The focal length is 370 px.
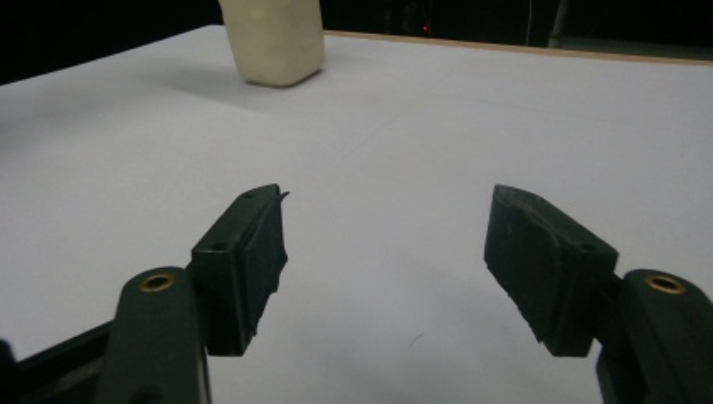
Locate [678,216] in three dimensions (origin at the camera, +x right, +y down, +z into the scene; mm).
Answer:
(167, 8, 188)

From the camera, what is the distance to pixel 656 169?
0.725ft

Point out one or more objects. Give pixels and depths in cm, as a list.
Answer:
- cup (274, 39): 34.6 cm

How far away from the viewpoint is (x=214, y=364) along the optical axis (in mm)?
143

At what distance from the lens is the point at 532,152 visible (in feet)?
0.809

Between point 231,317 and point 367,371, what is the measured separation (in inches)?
3.21

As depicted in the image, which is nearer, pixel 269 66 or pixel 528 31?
pixel 269 66

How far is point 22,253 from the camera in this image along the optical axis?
20.6cm

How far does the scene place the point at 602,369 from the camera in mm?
70

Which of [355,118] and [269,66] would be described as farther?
[269,66]

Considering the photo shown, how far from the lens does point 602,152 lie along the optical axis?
0.240 metres

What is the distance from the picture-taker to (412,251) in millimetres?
183

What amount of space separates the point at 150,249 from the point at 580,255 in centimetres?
20.4

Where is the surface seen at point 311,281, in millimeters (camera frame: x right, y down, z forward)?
(-21, 38, 173)

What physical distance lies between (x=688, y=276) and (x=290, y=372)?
175 millimetres

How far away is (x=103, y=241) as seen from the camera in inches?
8.19

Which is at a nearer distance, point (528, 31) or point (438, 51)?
point (438, 51)

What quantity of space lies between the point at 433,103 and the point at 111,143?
0.278 meters
